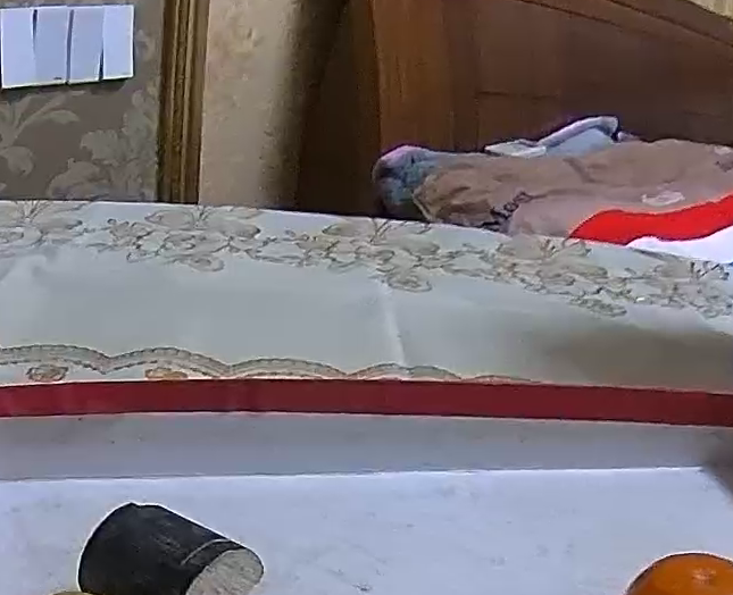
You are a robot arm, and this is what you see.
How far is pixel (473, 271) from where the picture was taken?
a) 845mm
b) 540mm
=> b
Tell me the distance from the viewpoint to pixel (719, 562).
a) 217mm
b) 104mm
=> a
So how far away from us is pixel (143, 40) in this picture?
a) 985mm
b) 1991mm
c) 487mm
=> a
